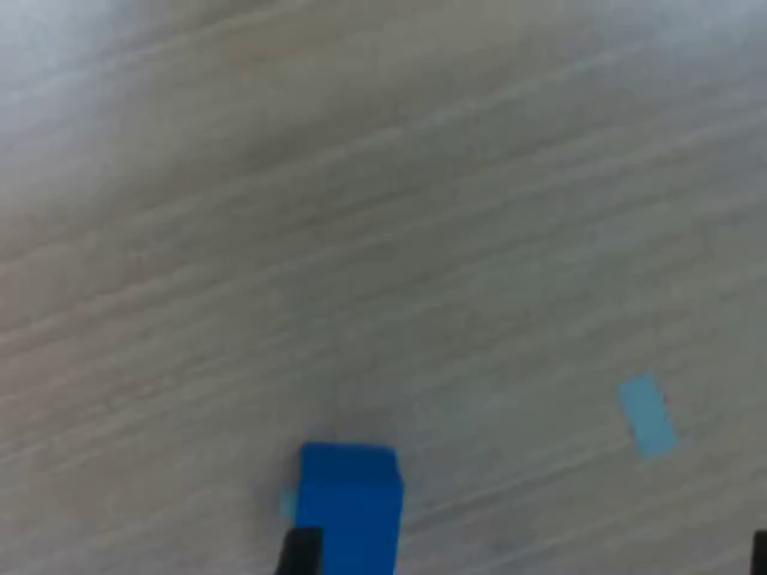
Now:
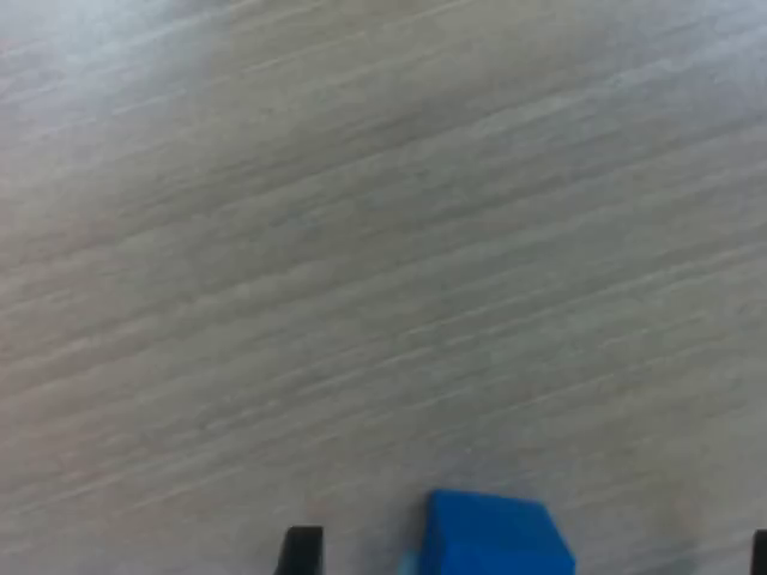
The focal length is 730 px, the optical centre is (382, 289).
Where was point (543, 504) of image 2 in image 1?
[393, 449]
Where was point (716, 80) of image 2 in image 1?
[511, 104]
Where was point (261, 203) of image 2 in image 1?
[145, 216]
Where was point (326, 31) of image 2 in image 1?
[189, 73]
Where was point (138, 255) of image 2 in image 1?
[44, 264]
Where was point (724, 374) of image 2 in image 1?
[532, 339]
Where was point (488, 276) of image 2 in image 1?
[338, 268]
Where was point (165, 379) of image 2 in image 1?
[75, 364]
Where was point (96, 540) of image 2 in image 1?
[27, 499]
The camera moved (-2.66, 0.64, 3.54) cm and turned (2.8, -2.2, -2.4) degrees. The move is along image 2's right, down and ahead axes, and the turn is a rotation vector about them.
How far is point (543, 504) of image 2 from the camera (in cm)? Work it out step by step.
In image 1: (393, 449)
Lens distortion: small
With the camera's turn undone = (393, 449) rotated by (-2.8, 2.2, 2.4) degrees = (414, 488)
Parallax in x = 414 - 543 = -129 px
Pixels from centre = 414 - 382 = 32 px
Depth = (focal length * move right - pixels from centre * move ahead) / parallax = (730 * (-2.66) - 32 * 3.54) / (-129) = (-1941.8 - 113.28) / (-129) = -2055.08 / (-129) = 15.9 cm
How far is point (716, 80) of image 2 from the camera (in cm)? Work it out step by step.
In image 1: (511, 104)
Lens distortion: small
With the camera's turn undone = (511, 104) rotated by (-2.8, 2.2, 2.4) degrees = (545, 146)
Parallax in x = 545 - 716 = -171 px
Pixels from centre = 545 - 382 = 163 px
Depth = (focal length * move right - pixels from centre * move ahead) / parallax = (730 * (-2.66) - 163 * 3.54) / (-171) = (-1941.8 - 577.02) / (-171) = -2518.82 / (-171) = 14.7 cm
